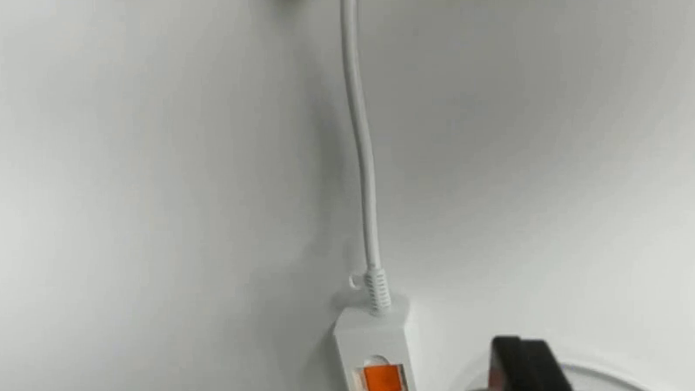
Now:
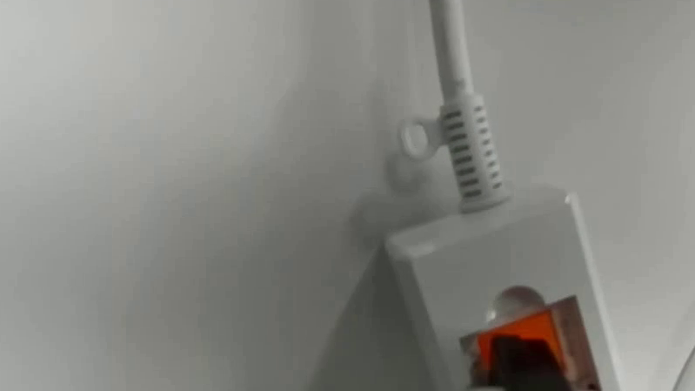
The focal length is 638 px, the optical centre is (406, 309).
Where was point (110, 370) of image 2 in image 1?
[198, 326]
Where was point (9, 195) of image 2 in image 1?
[164, 250]
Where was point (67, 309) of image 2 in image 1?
[183, 298]
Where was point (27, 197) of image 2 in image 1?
[171, 252]
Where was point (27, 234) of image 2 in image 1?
[170, 266]
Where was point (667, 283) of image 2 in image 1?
[463, 338]
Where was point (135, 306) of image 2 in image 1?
[210, 302]
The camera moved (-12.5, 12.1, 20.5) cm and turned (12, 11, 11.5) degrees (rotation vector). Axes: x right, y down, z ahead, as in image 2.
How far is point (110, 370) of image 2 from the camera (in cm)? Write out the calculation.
Same point in image 1: (198, 326)
Lens distortion: small
With the camera's turn undone = (198, 326) rotated by (-12, -11, -11.5) degrees = (64, 530)
Parallax in y = 530 − 370 = 160 px
Pixels from centre = 530 − 309 = 221 px
Depth = (focal length × move down − pixels from centre × move ahead) / parallax = (638 × 12.1 − 221 × 20.5) / 160 = (7719.8 − 4530.5) / 160 = 3189.3 / 160 = 19.9 cm
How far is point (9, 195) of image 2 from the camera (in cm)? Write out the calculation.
Same point in image 1: (164, 250)
Lens distortion: small
With the camera's turn undone = (164, 250) rotated by (-12, -11, -11.5) degrees = (14, 453)
Parallax in y = 453 − 195 = 258 px
Pixels from centre = 453 − 309 = 144 px
Depth = (focal length × move down − pixels from centre × move ahead) / parallax = (638 × 12.1 − 144 × 20.5) / 258 = (7719.8 − 2952) / 258 = 4767.8 / 258 = 18.5 cm
